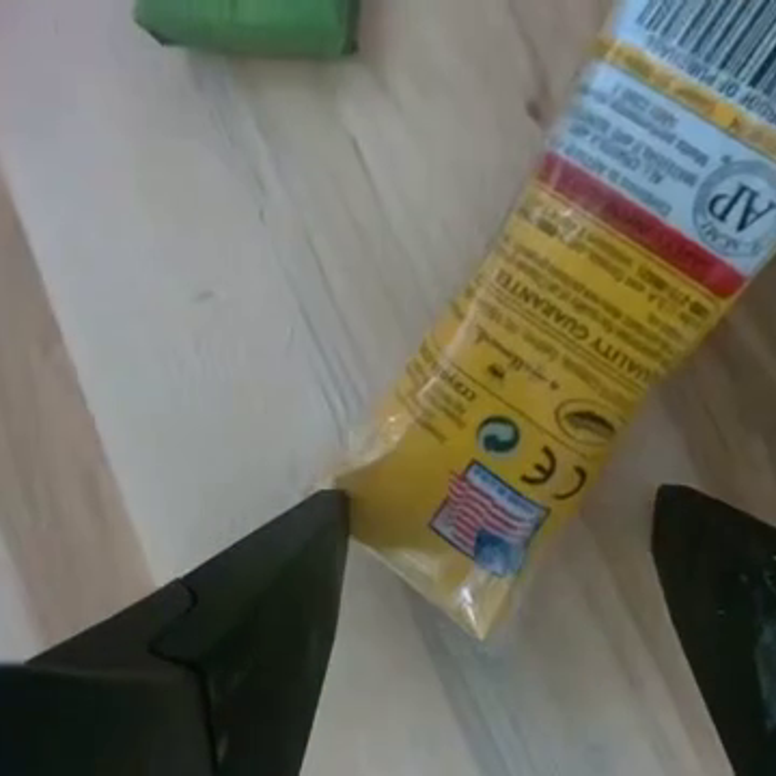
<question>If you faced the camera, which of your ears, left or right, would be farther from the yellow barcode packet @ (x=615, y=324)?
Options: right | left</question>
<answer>right</answer>
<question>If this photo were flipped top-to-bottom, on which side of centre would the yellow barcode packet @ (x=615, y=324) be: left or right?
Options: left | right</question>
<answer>right</answer>
